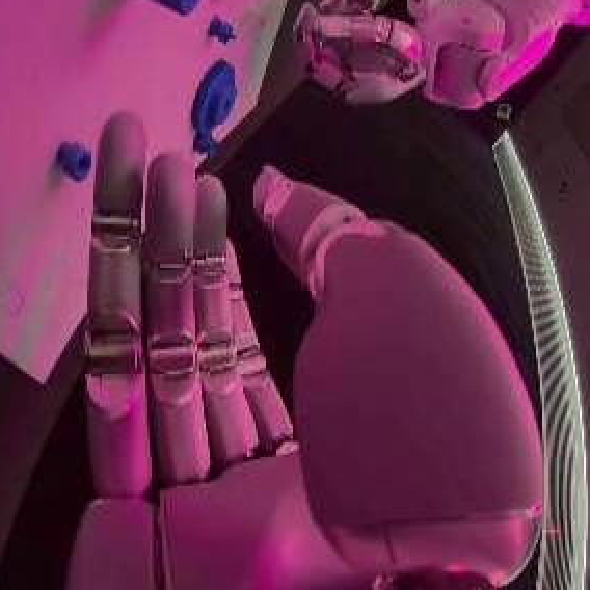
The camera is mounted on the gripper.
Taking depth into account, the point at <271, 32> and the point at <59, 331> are 0.36m apart.
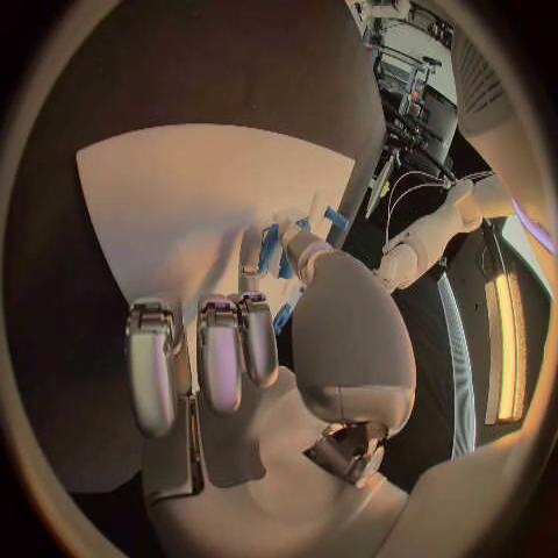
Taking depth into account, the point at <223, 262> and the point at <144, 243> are 0.07m apart.
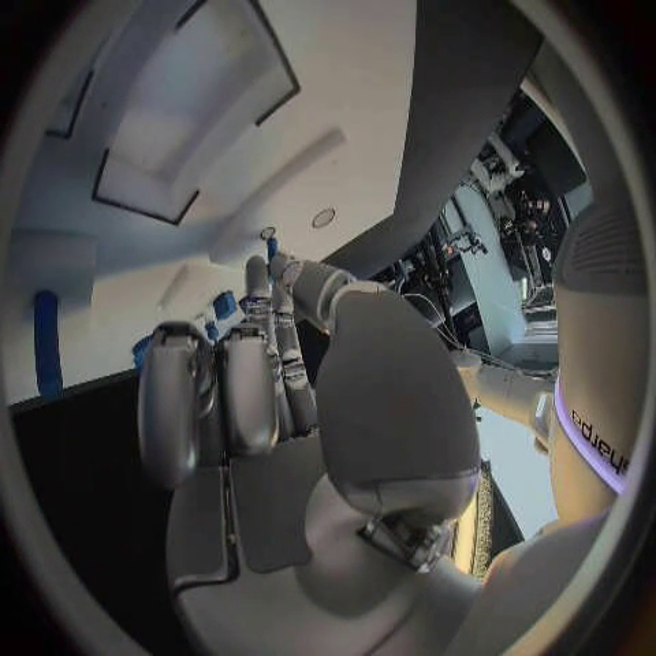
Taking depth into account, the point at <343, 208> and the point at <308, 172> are 0.07m apart.
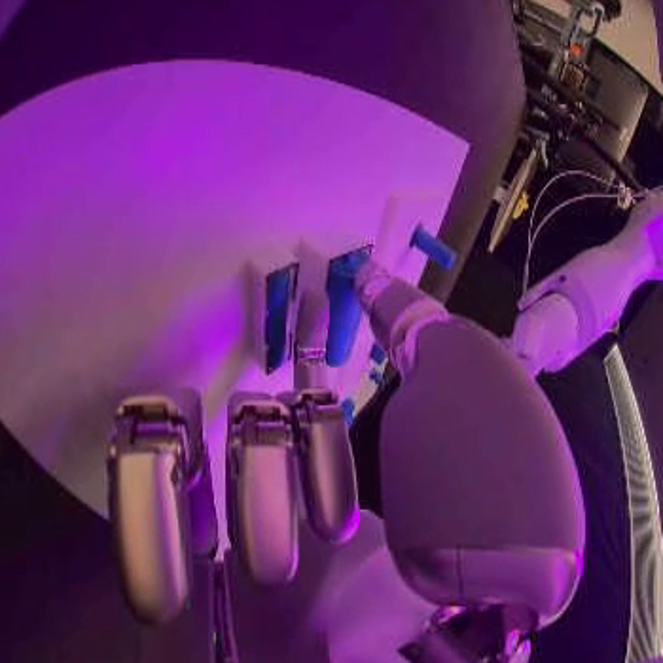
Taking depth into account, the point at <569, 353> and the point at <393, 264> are 0.30m apart.
